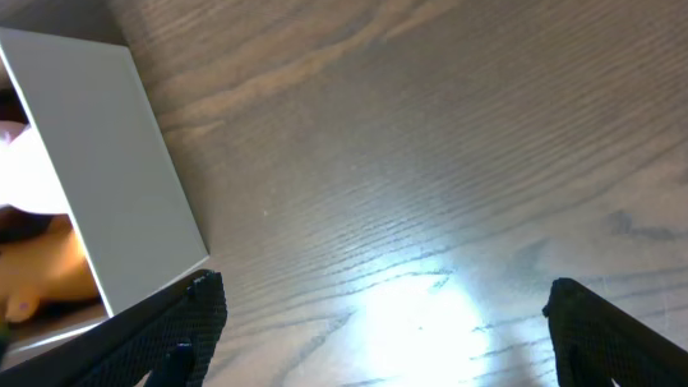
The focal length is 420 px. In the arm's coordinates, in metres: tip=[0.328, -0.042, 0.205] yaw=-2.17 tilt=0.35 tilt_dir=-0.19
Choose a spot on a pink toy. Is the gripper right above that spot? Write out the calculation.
Pink toy: at (19, 183)
Spot straight below the gripper: (426, 171)
Offset right in the picture ≈ -0.244 m
Offset up in the picture ≈ -0.002 m
Picture right, in the arm's axes = (cos(yaw), sin(yaw)) = (cos(-2.17), sin(-2.17)) = (-0.564, -0.826)
Picture up, in the arm's axes = (-sin(yaw), cos(yaw)) = (0.826, -0.564)
Move = offset right * picture right + offset up * picture up = -0.244 * (-0.564, -0.826) + (-0.002) * (0.826, -0.564) = (0.136, 0.203) m
Goal = tip + move = (0.328, -0.042) + (0.136, 0.203) = (0.464, 0.161) m
Distance to move = sqrt(0.136^2 + 0.203^2) = 0.244 m
Lined up (within 0.02 m)? 0.244 >= 0.02, so no
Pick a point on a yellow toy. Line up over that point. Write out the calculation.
Yellow toy: at (33, 271)
Spot straight below the gripper: (426, 171)
Offset right in the picture ≈ -0.274 m
Offset up in the picture ≈ -0.072 m
Picture right, in the arm's axes = (cos(yaw), sin(yaw)) = (cos(-2.17), sin(-2.17)) = (-0.564, -0.826)
Picture up, in the arm's axes = (-sin(yaw), cos(yaw)) = (0.826, -0.564)
Move = offset right * picture right + offset up * picture up = -0.274 * (-0.564, -0.826) + (-0.072) * (0.826, -0.564) = (0.095, 0.267) m
Goal = tip + move = (0.328, -0.042) + (0.095, 0.267) = (0.423, 0.225) m
Distance to move = sqrt(0.095^2 + 0.267^2) = 0.283 m
Lined up before the move (within 0.02 m)? 0.283 >= 0.02, so no
